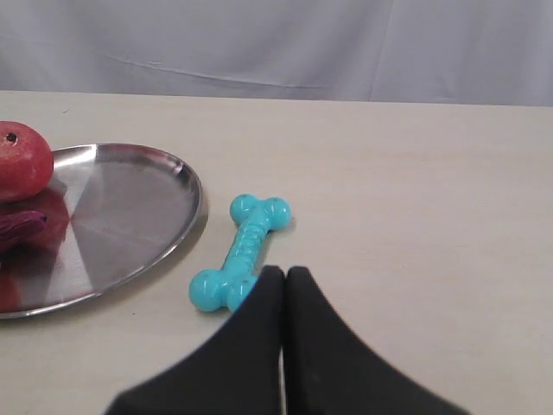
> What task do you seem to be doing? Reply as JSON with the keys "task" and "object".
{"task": "reaching toward an object on the table, possibly to pick it up", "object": "toy bone"}
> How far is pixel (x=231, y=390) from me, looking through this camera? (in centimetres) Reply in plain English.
The distance from the camera to pixel (x=231, y=390) is 5.9 cm.
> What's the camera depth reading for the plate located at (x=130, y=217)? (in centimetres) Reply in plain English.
The plate located at (x=130, y=217) sits 42.7 cm from the camera.
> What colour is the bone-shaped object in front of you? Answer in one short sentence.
The bone-shaped object is turquoise.
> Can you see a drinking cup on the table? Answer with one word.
No
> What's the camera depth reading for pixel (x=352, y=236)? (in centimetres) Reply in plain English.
Pixel (x=352, y=236) appears at a camera distance of 40.7 cm.
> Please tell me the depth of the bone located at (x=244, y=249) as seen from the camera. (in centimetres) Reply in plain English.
From the lens, the bone located at (x=244, y=249) is about 35.6 cm away.
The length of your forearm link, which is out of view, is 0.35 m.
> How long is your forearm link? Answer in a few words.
0.35 m long
